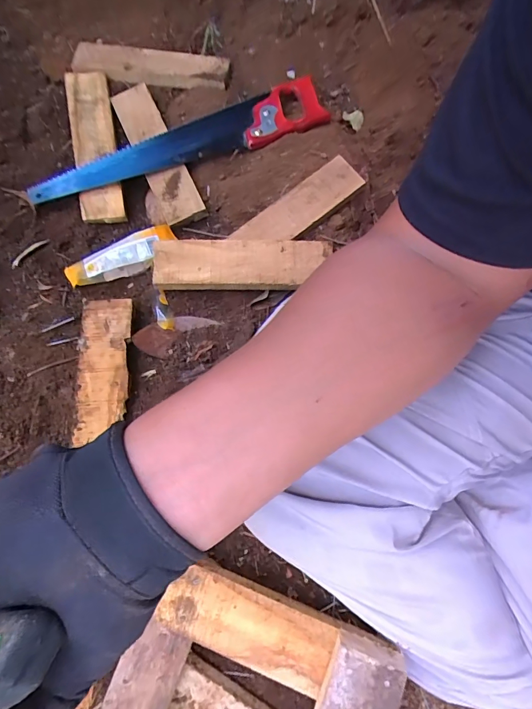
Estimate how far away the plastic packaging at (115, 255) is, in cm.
56.8
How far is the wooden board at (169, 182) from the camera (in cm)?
62.8
